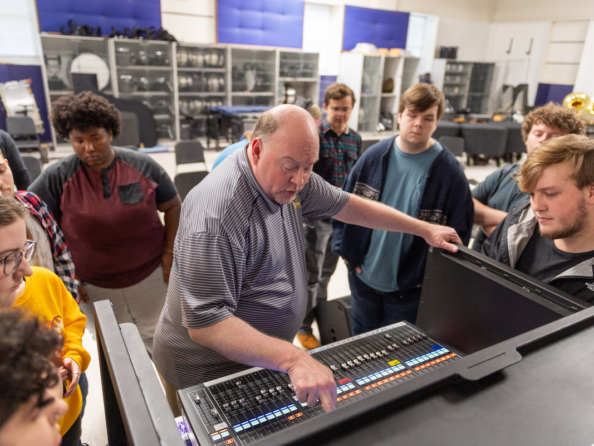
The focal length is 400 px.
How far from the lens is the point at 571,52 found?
10.1m

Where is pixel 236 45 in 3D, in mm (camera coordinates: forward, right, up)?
(8518, -1262, 3729)

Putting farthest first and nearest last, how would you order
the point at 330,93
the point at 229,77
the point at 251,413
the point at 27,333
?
the point at 229,77
the point at 330,93
the point at 251,413
the point at 27,333

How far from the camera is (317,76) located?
9331mm

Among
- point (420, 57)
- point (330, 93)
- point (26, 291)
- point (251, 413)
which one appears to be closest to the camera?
point (251, 413)

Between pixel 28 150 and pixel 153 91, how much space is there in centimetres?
242

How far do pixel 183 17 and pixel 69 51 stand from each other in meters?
2.34

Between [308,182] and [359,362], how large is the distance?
0.66m

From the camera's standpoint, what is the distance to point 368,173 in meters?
1.98

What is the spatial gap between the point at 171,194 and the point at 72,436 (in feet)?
3.92

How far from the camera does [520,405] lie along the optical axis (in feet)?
1.91

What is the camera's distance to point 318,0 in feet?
31.0

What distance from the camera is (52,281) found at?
1.21 metres

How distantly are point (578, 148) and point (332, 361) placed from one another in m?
0.92

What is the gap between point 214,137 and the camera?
8.24m

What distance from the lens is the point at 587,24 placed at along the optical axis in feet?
32.0

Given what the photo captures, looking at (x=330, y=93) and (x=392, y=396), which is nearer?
(x=392, y=396)

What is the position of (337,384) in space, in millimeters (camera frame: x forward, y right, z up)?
(1024, 102, -409)

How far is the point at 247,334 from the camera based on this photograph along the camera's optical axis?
97 centimetres

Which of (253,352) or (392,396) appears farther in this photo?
(253,352)

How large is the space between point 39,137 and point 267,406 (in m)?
8.08

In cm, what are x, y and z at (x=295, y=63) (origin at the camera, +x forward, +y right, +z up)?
(910, -2, 359)

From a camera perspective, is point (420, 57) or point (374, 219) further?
point (420, 57)
